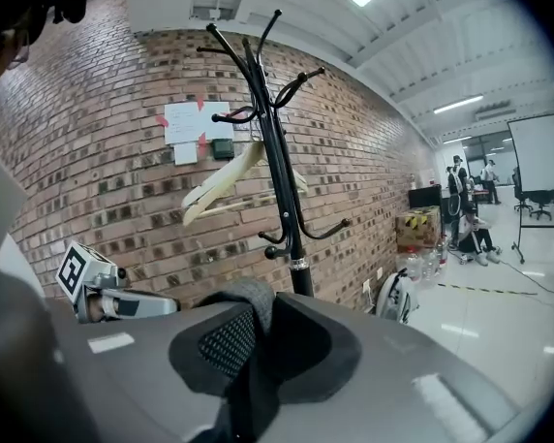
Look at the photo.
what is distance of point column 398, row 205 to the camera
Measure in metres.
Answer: I'd say 1.356 metres.
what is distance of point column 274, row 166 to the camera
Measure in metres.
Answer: I'd say 0.325 metres.
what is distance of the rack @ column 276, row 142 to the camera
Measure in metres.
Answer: I'd say 0.318 metres.
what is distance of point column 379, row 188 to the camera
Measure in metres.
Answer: I'd say 1.143 metres.
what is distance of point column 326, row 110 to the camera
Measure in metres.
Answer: I'd say 0.884 metres.
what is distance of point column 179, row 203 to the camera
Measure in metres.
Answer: I'd say 0.495 metres.
